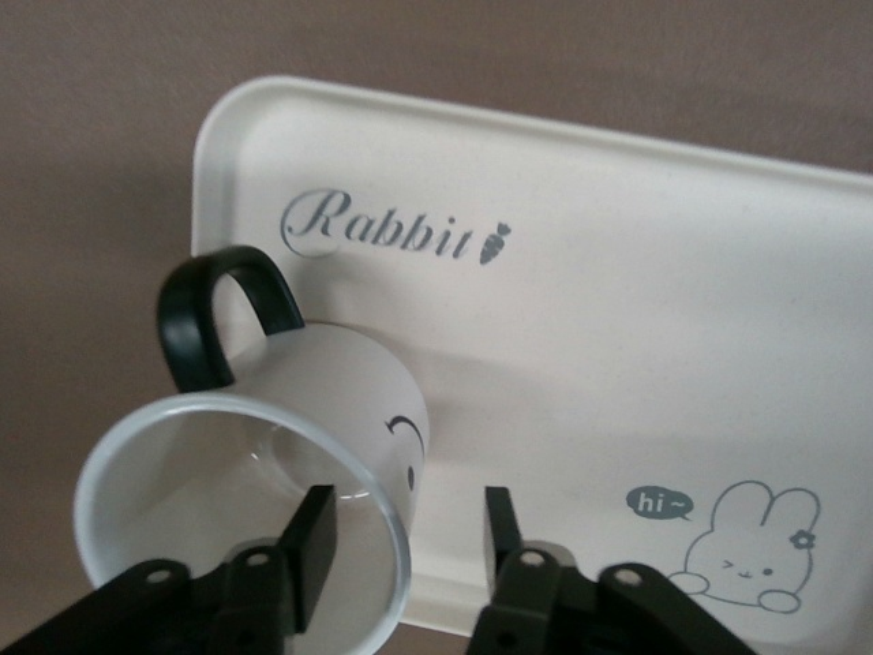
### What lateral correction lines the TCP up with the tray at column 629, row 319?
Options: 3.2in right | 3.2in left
3.2in right

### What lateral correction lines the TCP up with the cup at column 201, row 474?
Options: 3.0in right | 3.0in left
3.0in left

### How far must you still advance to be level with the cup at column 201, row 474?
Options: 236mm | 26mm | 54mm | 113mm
26mm

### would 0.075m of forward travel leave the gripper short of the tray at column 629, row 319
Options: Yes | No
No

